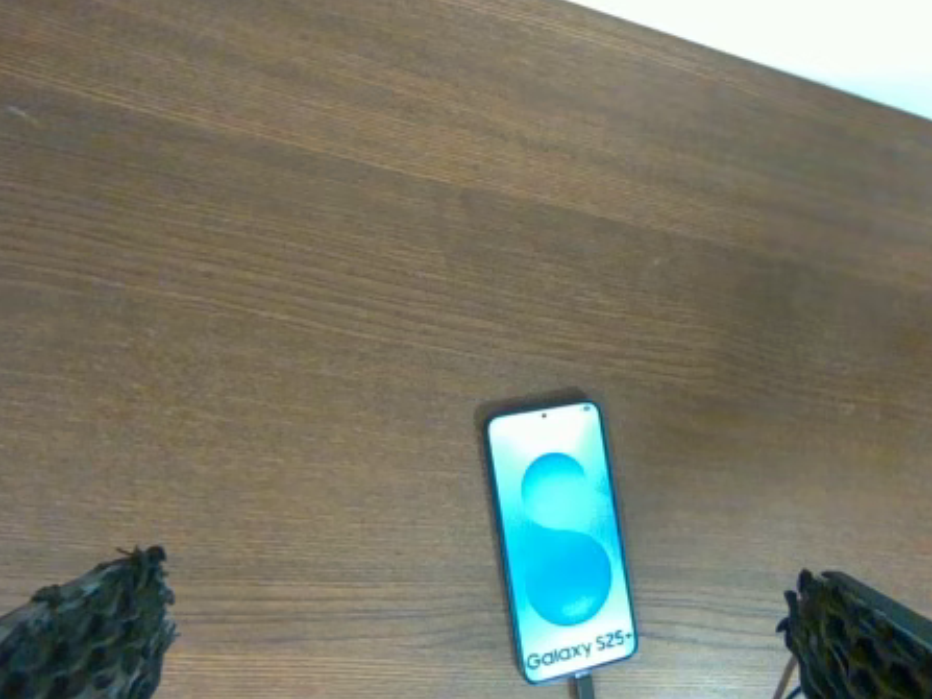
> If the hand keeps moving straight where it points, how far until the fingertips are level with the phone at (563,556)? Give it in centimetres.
Counting only the direction the gripper points, the phone at (563,556) is ahead of the jaw tips by 24.1 cm.
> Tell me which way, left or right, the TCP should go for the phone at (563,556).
The phone at (563,556) lies to the gripper's right.
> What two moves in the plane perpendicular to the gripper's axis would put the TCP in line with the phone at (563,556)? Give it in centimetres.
To center the phone at (563,556) on the tool axis, the gripper moves 4.2 cm to the right and 20.9 cm down.
